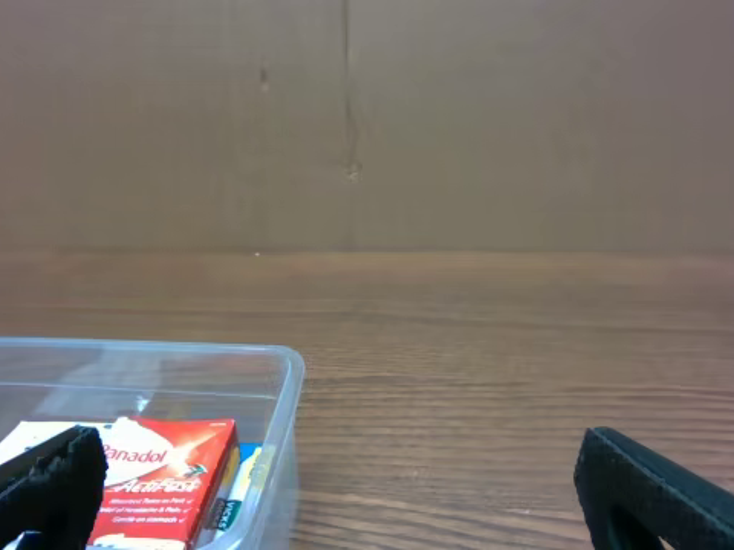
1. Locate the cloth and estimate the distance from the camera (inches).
Not found.
